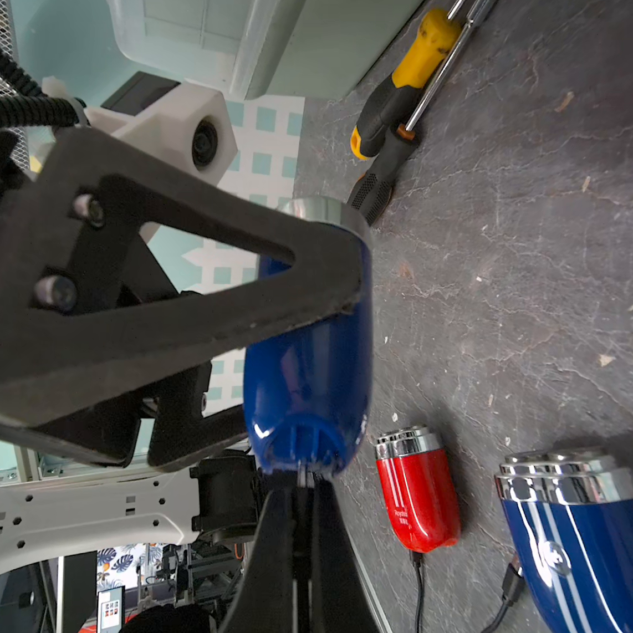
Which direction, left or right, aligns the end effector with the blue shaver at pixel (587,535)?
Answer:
Right for the blue shaver at pixel (587,535).
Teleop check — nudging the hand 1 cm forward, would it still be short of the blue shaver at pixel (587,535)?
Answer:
Yep.
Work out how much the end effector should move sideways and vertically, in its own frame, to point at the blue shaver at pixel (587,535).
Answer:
Move 10.8 cm to the right and 4.4 cm down.
